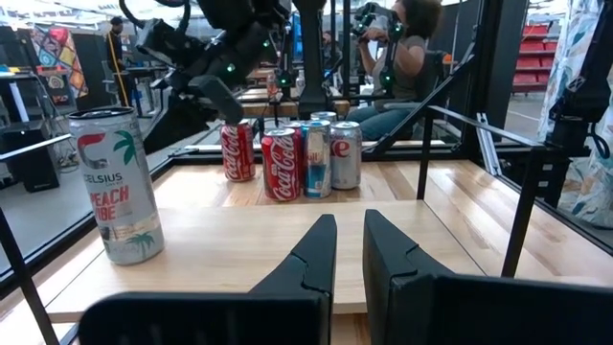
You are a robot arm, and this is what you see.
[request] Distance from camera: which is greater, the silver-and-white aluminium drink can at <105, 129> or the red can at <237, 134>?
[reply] The red can
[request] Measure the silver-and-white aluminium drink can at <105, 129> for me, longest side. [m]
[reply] Approx. 0.163 meters
